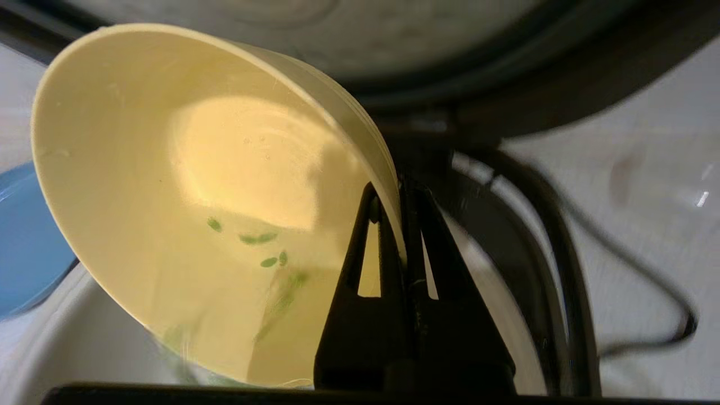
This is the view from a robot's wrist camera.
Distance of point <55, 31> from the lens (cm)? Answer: 35.4 cm.
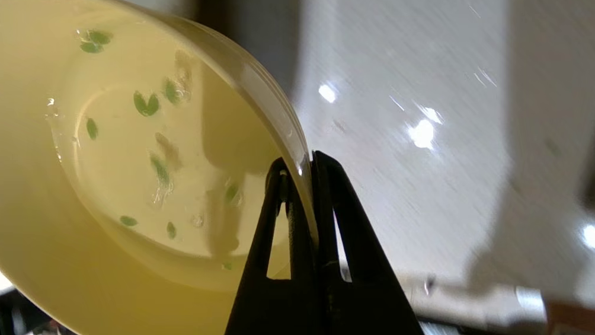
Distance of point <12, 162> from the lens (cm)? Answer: 16.2 cm.
